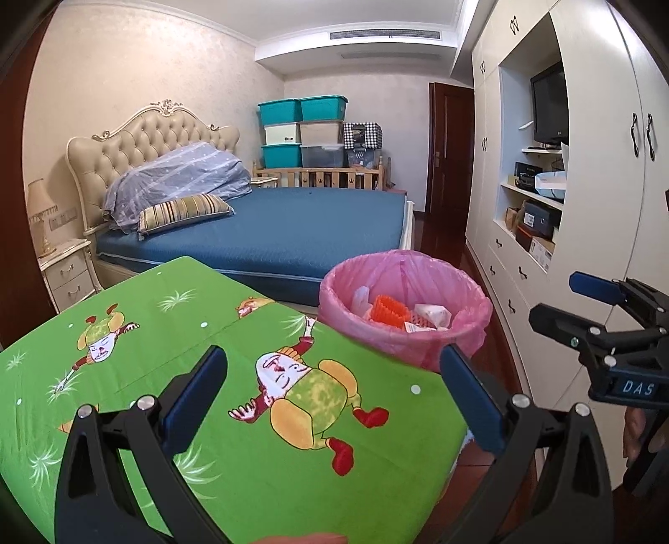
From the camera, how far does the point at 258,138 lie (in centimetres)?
312.6

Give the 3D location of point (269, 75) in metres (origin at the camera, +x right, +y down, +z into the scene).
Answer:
(-0.999, -3.080, 3.024)

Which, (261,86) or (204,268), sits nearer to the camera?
(204,268)

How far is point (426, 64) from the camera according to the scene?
103.05 inches

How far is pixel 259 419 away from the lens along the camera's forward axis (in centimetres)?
18.7

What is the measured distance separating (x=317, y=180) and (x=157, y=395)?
319.5cm

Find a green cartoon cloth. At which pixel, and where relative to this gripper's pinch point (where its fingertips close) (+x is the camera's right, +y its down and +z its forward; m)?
(234, 468), offset (-0.074, 0.110, 0.012)

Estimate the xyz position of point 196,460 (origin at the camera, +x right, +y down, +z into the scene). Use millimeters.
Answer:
(-107, 145, 141)

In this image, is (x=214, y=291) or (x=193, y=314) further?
(x=214, y=291)

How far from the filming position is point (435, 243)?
278.6cm

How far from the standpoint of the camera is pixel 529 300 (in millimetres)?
981

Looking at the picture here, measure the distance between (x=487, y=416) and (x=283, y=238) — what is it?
970 millimetres

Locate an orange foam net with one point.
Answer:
(386, 309)

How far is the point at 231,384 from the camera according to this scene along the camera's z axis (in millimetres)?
219

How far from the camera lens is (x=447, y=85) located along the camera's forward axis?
8.701ft

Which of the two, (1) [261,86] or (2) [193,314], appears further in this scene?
(1) [261,86]

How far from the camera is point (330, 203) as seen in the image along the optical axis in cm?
157.6

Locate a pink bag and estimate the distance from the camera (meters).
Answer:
(460,293), 0.376 meters

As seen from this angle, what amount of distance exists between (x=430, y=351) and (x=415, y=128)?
3864 millimetres

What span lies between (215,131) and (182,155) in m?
0.984
